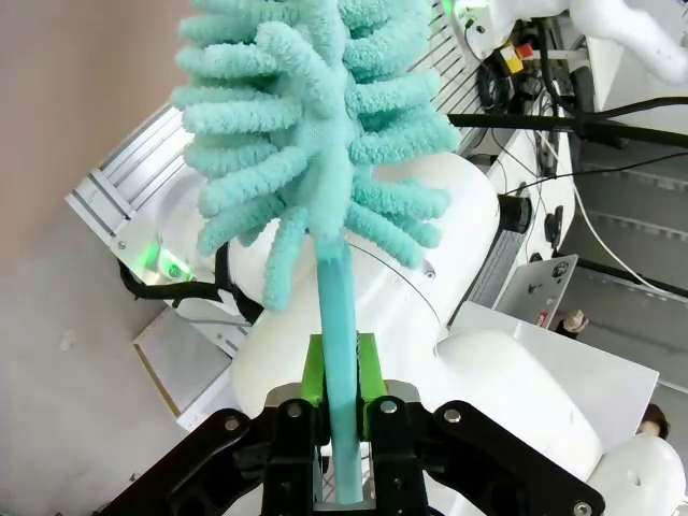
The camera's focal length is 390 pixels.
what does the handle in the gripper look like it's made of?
plastic, by the look of it
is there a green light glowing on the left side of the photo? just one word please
yes
The laptop seen at (526, 288) — depth, in inches? Digits only.
37.3
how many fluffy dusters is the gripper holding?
the gripper is holding one duster.
